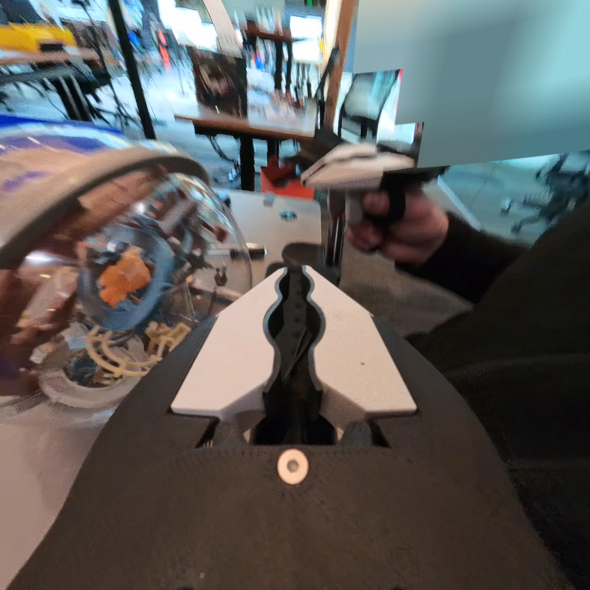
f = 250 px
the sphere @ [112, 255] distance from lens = 12 cm.
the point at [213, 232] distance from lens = 17 cm.
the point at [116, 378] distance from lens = 14 cm.
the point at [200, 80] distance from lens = 145 cm.
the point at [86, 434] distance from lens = 20 cm.
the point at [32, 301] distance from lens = 11 cm.
